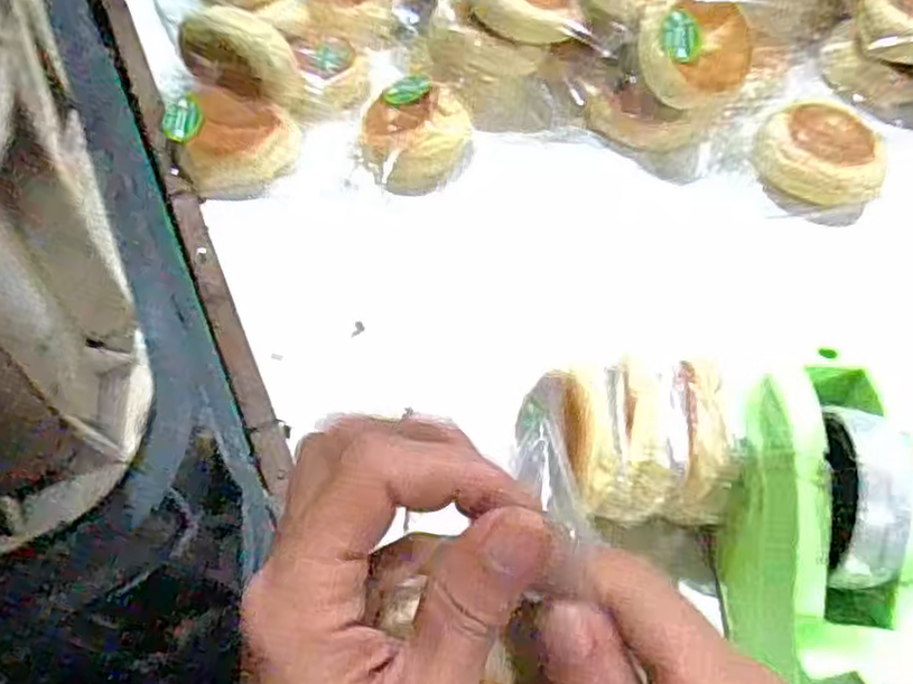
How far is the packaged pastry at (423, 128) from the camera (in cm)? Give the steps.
Edges: (416, 75), (416, 195)
Physical span ~ 9.3 cm
Apparent span = 195 - 75 = 120 px
Focal length ~ 780 px
Distance from the camera = focal length * physical span / apparent span = 780 * 9.3 / 120 = 60.5 cm
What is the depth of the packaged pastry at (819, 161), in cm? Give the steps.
Edges: (751, 157), (887, 157)
Physical span ~ 10.3 cm
Apparent span = 887 - 751 = 136 px
Distance from the camera = focal length * physical span / apparent span = 780 * 10.3 / 136 = 59.1 cm
